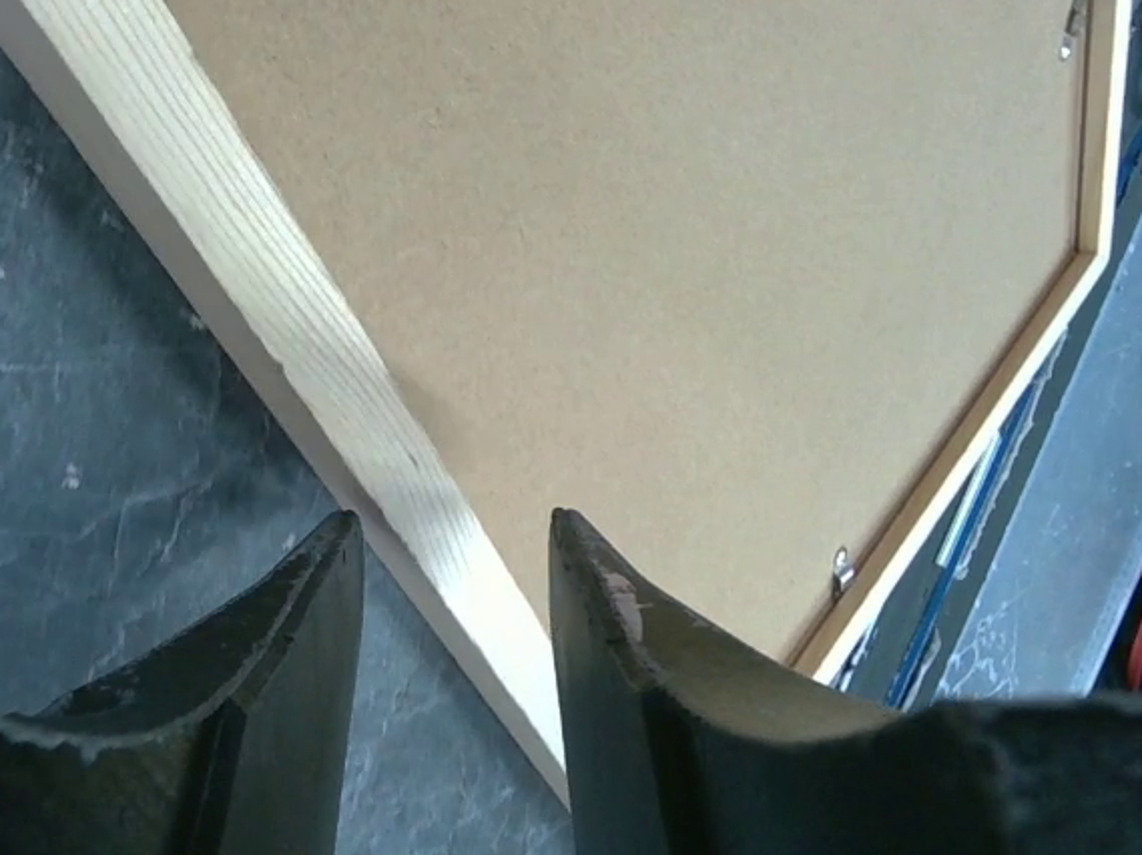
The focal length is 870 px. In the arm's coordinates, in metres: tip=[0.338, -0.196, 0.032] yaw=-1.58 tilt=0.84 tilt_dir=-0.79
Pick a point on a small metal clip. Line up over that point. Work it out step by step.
Small metal clip: at (1078, 1)
Spot straight below the gripper: (415, 508)
Offset right in the picture ≈ 0.295 m
Offset up in the picture ≈ 0.108 m
Picture right, in the arm's axes = (cos(yaw), sin(yaw)) = (cos(-1.58), sin(-1.58)) = (-0.009, -1.000)
Picture up, in the arm's axes = (-sin(yaw), cos(yaw)) = (1.000, -0.009)
Move = offset right × picture right + offset up × picture up = 0.295 × (-0.009, -1.000) + 0.108 × (1.000, -0.009) = (0.105, -0.296) m
Target = tip + move = (0.338, -0.196) + (0.105, -0.296) = (0.443, -0.492) m
Length of the move = √(0.105² + (-0.296)²) = 0.314 m
Lined up to begin with (within 0.02 m)? 0.314 ≥ 0.02, so no
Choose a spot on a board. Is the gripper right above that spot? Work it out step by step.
Board: at (623, 217)
Spot straight below the gripper: (415, 508)
Offset right in the picture ≈ 0.058 m
Offset up in the picture ≈ 0.048 m
Picture right, in the arm's axes = (cos(yaw), sin(yaw)) = (cos(-1.58), sin(-1.58)) = (-0.009, -1.000)
Picture up, in the arm's axes = (-sin(yaw), cos(yaw)) = (1.000, -0.009)
Move = offset right × picture right + offset up × picture up = 0.058 × (-0.009, -1.000) + 0.048 × (1.000, -0.009) = (0.047, -0.058) m
Target = tip + move = (0.338, -0.196) + (0.047, -0.058) = (0.385, -0.254) m
Length of the move = √(0.047² + (-0.058)²) = 0.075 m
Lined up (within 0.02 m)? 0.075 ≥ 0.02, so no
